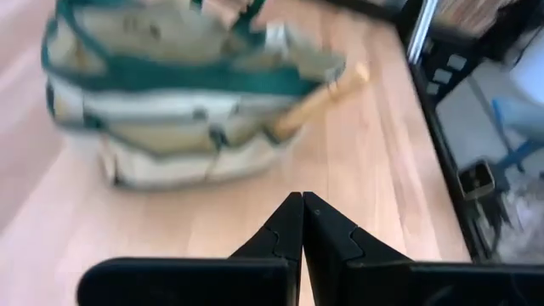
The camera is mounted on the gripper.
Depth ordering question: point (449, 238) in front of point (324, 265) relative to the camera? no
Can you see whether point (243, 195) or point (363, 48) is farther from the camera? point (363, 48)
Looking at this photo, what's the depth of point (93, 65), in cm? Leave out the unit. 16.1
How far from the camera would you say point (119, 110) is, in cm? Leave out the unit. 18.0
